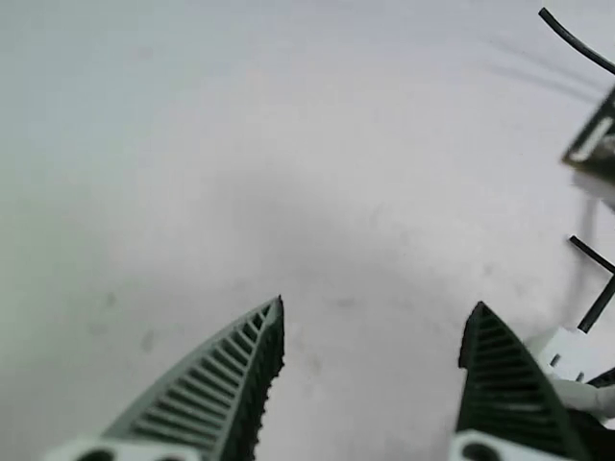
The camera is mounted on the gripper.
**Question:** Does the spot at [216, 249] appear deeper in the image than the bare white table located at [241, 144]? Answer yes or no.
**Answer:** No

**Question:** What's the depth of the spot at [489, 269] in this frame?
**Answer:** Roughly 23.7 centimeters

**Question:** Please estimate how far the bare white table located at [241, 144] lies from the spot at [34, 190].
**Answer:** Roughly 12.4 centimeters

